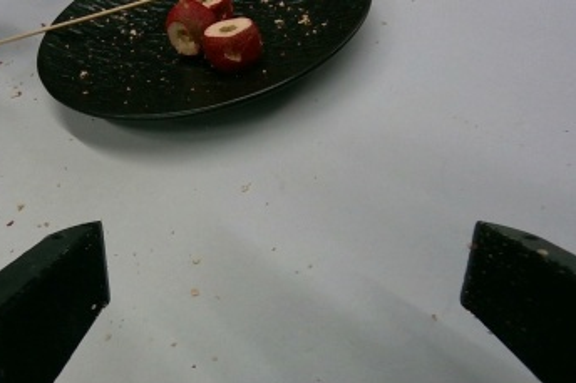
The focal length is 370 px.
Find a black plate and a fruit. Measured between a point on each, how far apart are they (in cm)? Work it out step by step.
Black plate: pixel (114, 71), depth: about 21.7 cm
Fruit: pixel (231, 44), depth: about 18.3 cm
Difference in the image plane: about 7.2 cm
Depth difference = 21.7 - 18.3 = 3.4 cm
Straight-line distance = sqrt(difference in the image plane^2 + depth difference^2) = sqrt(7.2^2 + 3.4^2) = 8.0 cm
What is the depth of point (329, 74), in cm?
20.2
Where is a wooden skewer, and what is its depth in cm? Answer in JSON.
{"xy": [87, 19], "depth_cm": 25.2}
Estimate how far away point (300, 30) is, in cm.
20.8
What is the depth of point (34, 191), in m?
0.186
